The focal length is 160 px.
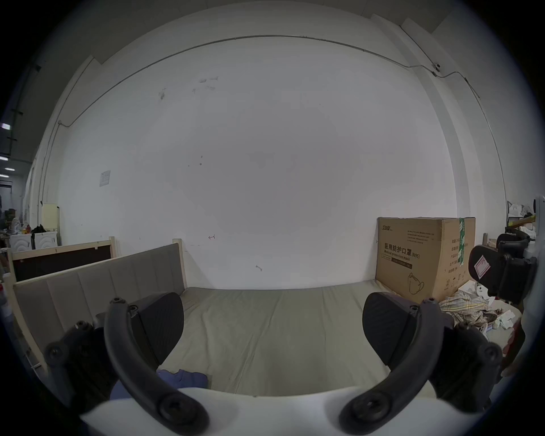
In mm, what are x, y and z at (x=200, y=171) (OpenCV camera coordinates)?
(-533, -347, 1088)

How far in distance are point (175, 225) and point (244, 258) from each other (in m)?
0.588

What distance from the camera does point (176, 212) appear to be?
109.1 centimetres

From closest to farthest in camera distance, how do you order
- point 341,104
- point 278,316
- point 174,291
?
1. point 278,316
2. point 174,291
3. point 341,104

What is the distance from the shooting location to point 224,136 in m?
1.084

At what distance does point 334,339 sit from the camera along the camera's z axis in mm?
513

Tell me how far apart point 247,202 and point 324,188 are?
550 mm

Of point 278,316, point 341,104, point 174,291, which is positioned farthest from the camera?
point 341,104

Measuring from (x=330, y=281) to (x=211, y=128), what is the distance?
4.881 ft

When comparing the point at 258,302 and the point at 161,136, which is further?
the point at 161,136

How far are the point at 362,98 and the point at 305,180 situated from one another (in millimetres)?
1037

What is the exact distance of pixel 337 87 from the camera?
106.4 cm

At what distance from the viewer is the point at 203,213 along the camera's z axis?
3.583 feet

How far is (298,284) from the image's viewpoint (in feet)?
3.602

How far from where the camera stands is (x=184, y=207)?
1091mm

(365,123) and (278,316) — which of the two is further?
(365,123)

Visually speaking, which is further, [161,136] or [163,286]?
[161,136]

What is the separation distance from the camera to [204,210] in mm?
1092

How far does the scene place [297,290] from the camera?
104.8cm

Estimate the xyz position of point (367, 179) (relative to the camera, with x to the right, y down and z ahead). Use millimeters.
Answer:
(733, -301, 1087)

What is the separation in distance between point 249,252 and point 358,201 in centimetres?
87.5

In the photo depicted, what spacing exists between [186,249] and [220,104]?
1.209 meters

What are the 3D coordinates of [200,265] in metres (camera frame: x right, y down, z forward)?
(-0.538, 0.349, 1.097)
